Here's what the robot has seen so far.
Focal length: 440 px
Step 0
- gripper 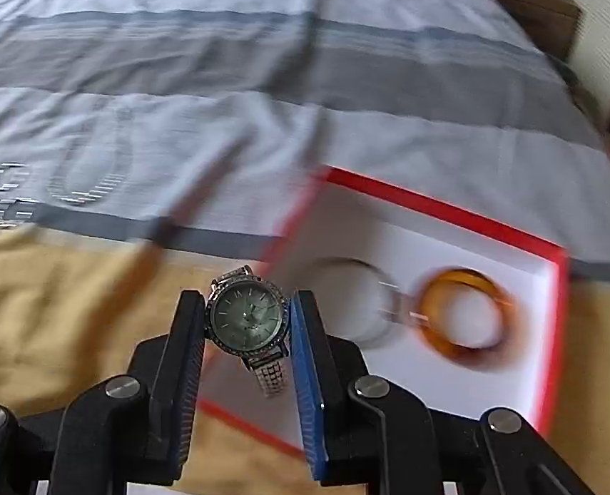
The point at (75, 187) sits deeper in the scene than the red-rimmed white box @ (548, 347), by 9.5 centimeters.
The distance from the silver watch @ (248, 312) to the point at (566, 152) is 46.0 centimeters.
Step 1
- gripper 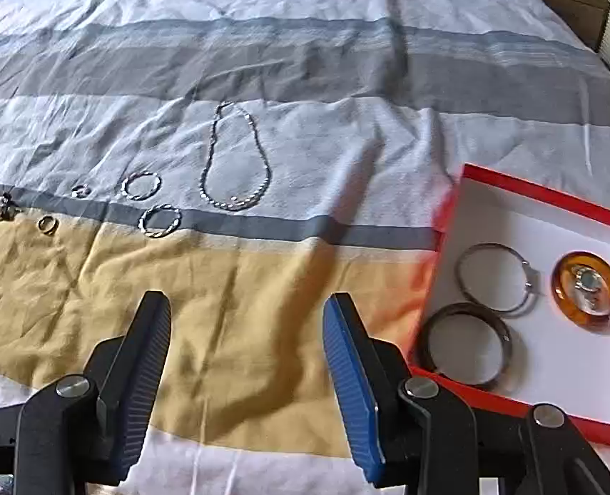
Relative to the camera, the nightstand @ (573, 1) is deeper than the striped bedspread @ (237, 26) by 63.2 centimeters.
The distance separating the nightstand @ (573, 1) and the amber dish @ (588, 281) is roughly 158.3 centimeters.
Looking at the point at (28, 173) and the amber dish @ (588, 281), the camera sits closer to the amber dish @ (588, 281).
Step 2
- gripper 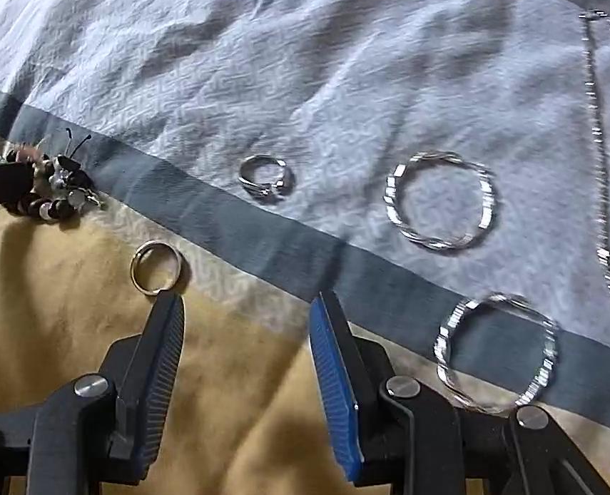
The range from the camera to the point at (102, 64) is 20.1 centimeters.
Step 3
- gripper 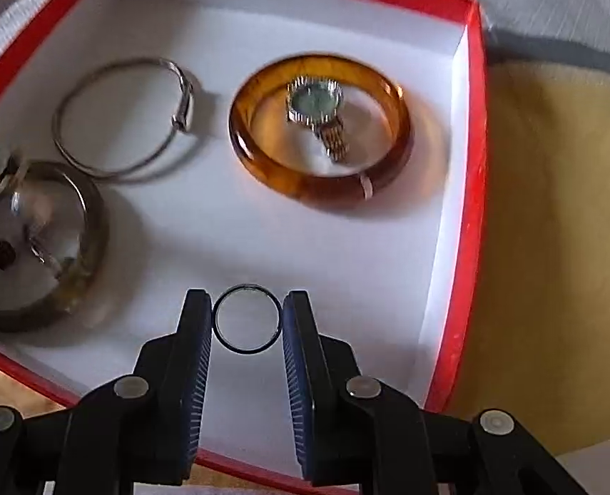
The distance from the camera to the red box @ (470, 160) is 14.8 centimeters.
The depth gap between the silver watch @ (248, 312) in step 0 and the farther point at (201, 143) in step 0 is 27.9 centimeters.
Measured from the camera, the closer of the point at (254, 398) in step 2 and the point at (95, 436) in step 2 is the point at (95, 436) in step 2.
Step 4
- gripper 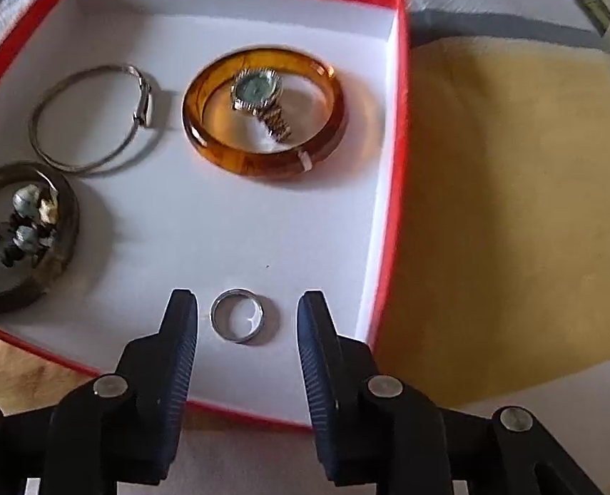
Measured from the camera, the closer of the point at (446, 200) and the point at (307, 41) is the point at (446, 200).
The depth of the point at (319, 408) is 8.6 centimeters.
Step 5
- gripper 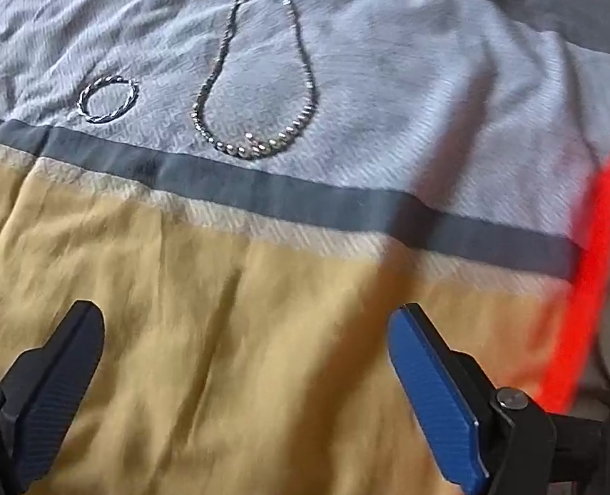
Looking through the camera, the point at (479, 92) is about 24.4 centimeters away.
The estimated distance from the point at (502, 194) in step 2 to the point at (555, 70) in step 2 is 7.7 centimeters.
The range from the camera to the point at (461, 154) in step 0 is 41.5 centimeters.
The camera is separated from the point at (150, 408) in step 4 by 7.5 centimeters.
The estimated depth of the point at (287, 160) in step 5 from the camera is 22.4 centimeters.
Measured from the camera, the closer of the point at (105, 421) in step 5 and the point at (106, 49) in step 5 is the point at (105, 421) in step 5.
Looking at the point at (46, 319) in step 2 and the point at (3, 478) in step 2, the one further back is the point at (46, 319) in step 2.
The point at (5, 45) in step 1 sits 66.7 centimeters from the camera.
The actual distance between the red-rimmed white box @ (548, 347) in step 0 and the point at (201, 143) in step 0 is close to 34.3 centimeters.
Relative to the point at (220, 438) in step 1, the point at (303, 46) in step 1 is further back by 31.8 centimeters.
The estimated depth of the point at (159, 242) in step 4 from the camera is 17.6 centimeters.
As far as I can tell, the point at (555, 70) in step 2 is 16.8 centimeters from the camera.
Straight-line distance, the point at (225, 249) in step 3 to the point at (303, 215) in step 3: 3.2 centimeters.
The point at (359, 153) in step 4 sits 19.5 centimeters from the camera.
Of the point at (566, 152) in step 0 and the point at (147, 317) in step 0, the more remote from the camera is the point at (566, 152) in step 0.
